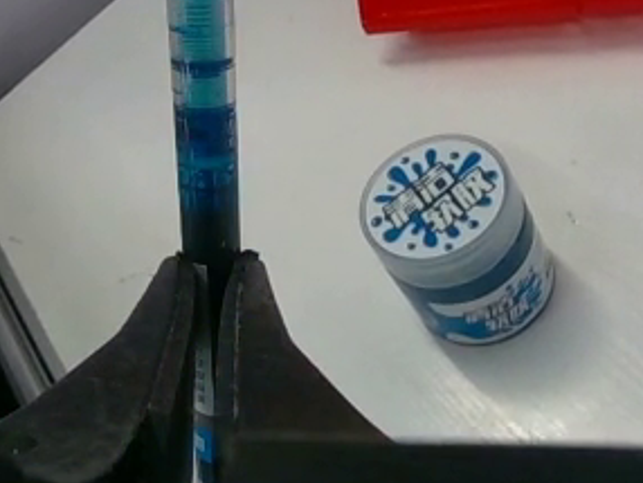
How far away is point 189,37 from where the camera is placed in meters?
0.125

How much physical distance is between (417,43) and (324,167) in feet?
0.309

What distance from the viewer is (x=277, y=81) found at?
54.7cm

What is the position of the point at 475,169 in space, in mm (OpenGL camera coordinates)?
(61, 29, -356)

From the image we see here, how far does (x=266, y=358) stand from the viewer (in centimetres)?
10.0

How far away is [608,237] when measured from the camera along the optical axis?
1.300 ft

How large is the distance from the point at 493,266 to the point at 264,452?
0.321m

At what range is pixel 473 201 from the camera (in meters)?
0.348

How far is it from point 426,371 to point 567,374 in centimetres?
6.0

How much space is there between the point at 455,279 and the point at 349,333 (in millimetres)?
90

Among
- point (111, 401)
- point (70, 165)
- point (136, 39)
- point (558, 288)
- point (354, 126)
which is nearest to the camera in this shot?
point (111, 401)

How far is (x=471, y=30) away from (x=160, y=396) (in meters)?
0.442

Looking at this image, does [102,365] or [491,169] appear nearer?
[102,365]

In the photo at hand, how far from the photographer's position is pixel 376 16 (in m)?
0.491

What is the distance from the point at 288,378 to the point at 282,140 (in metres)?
0.428

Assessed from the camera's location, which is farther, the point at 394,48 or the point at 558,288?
the point at 394,48

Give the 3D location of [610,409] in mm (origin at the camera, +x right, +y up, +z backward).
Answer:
(111, -64, -356)

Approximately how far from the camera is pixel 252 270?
0.137 meters

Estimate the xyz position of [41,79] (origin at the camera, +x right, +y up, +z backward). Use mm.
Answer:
(-220, 127, -671)

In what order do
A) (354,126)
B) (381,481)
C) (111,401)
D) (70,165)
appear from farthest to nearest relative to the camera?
(70,165), (354,126), (111,401), (381,481)

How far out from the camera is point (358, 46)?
1.748 feet

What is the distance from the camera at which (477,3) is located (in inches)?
18.23

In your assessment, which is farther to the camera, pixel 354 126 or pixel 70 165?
pixel 70 165
